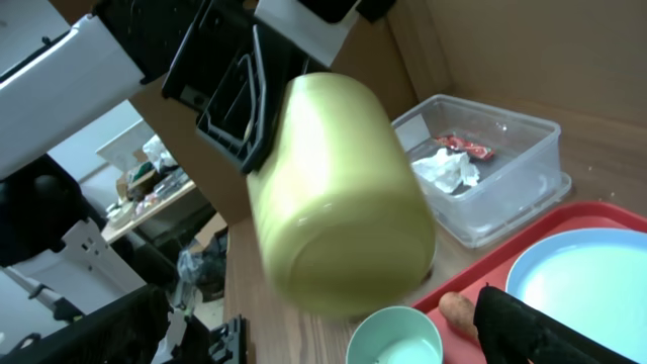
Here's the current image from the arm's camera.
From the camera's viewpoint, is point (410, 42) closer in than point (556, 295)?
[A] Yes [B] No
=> [B] No
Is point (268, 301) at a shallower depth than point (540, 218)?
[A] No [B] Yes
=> [A] No
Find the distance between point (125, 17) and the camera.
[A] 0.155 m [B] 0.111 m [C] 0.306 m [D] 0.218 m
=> [D] 0.218 m
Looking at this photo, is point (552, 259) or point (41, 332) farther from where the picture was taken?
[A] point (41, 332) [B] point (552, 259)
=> [A] point (41, 332)
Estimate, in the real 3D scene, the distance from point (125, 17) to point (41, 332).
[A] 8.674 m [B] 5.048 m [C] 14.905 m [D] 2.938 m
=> [D] 2.938 m
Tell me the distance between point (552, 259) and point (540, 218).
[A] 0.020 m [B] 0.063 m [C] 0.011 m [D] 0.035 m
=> [B] 0.063 m
